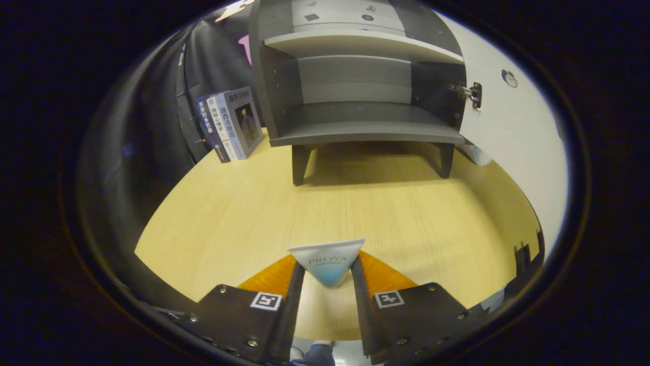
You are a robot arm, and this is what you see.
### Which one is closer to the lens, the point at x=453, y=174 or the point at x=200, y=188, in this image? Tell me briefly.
The closer one is the point at x=453, y=174.

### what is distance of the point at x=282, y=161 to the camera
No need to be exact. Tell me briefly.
It's about 41 cm away.

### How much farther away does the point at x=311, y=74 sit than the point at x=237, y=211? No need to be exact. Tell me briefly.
Depth difference is 7 cm.

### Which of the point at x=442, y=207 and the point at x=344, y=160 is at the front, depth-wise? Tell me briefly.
The point at x=442, y=207 is the nearer one.

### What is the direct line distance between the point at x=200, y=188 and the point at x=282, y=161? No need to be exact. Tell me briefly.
~26 cm

